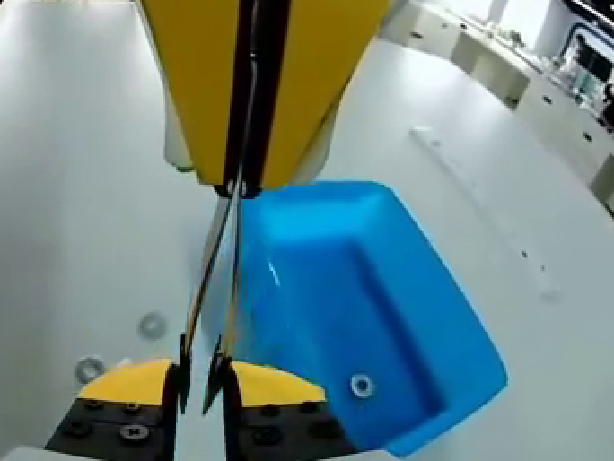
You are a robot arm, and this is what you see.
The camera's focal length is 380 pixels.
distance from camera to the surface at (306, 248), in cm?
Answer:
Around 27.0 centimetres
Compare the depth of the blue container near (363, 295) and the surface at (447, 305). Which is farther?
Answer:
The blue container near (363, 295)
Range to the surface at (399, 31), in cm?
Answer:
Around 340.0 centimetres
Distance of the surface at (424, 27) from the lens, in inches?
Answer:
Around 120.0 inches
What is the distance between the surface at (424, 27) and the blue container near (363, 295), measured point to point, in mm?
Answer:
Around 3527 millimetres
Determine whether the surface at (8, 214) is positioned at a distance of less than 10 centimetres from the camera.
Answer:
No
